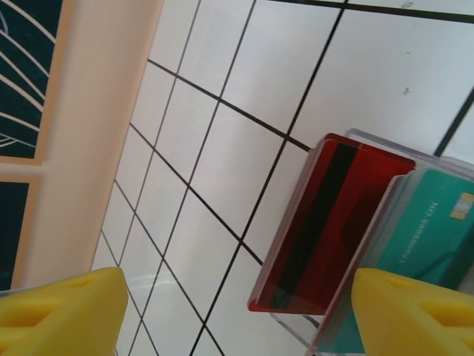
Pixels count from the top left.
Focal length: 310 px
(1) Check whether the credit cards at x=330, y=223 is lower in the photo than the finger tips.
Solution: No
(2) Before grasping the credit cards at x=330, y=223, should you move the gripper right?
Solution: Yes
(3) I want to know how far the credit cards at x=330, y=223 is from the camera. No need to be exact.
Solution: 0.14 metres
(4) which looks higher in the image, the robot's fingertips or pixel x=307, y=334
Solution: The robot's fingertips
